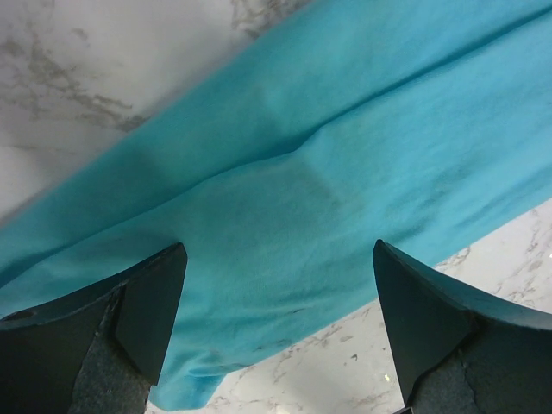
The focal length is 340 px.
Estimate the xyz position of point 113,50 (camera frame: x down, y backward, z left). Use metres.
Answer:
(-0.049, -0.104, 0.052)

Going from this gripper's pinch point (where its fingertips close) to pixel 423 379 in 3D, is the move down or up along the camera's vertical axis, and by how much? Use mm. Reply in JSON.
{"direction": "down", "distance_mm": 31}

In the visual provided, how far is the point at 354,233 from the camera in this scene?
0.173 m

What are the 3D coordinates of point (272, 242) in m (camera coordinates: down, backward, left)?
(0.016, -0.163, 0.004)

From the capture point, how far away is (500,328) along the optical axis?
62 mm

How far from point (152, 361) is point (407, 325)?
0.277 feet

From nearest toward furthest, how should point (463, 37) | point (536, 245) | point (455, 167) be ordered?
1. point (463, 37)
2. point (455, 167)
3. point (536, 245)

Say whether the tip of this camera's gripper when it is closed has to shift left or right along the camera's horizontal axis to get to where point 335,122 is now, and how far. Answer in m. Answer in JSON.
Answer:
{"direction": "right", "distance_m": 0.024}

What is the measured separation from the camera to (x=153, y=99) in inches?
4.56

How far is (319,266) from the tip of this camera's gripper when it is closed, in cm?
3.9

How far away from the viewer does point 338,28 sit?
4.50 inches

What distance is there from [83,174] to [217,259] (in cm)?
6.7

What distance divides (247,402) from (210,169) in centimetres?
22.1

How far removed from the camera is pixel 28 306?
0.141m

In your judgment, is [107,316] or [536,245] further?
[536,245]

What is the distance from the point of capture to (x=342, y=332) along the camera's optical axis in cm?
24.7

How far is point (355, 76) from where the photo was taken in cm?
12.6

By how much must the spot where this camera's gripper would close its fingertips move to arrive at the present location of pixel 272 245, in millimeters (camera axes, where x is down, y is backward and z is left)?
(-1, -14, 3)

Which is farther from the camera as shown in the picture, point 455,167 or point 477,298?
point 455,167

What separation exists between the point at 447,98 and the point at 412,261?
73 millimetres

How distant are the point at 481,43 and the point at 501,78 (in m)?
0.020

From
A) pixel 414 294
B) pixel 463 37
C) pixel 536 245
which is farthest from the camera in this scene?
pixel 536 245

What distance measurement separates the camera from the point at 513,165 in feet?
0.575

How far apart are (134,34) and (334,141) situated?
0.080 metres

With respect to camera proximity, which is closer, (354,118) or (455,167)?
(354,118)

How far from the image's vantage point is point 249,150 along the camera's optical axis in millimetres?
133

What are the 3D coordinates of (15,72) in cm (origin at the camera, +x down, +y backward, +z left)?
(-4.1, -10.0, 8.0)
